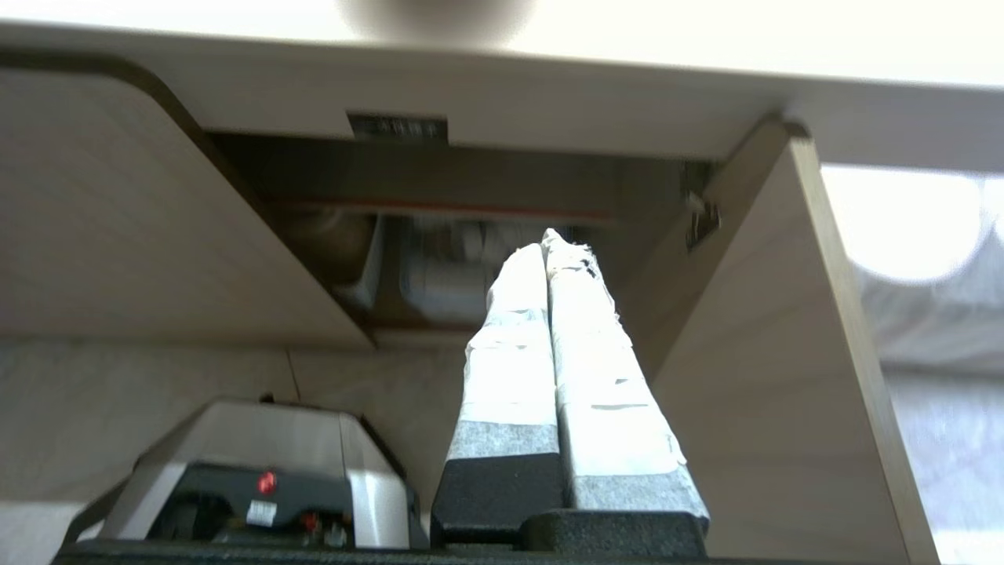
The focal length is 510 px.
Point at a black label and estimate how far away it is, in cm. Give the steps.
Pixel: (374, 126)
Edges: (351, 126), (446, 131)
Span in the image = √((446 - 351)² + (131 - 126)²) = 95 px
Real span ≈ 6.8 cm
Distance = focal length × real span / span in the image = 510 × 6.8 / 95 = 36.5 cm
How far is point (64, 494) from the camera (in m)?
1.12
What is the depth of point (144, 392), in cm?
116.3
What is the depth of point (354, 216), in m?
0.85
